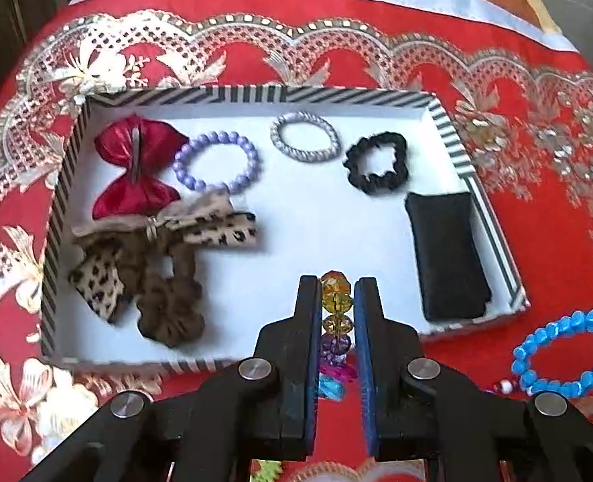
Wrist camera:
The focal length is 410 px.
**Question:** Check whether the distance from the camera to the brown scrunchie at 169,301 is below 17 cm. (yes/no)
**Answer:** No

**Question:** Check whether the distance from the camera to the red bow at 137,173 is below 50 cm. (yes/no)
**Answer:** Yes

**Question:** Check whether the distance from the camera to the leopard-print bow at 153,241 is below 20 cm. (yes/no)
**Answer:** No

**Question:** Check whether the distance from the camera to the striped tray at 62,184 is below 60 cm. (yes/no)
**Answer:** Yes

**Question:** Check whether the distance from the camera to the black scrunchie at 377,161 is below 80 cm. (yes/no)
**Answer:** Yes

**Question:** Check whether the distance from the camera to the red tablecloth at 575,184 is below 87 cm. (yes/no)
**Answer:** Yes

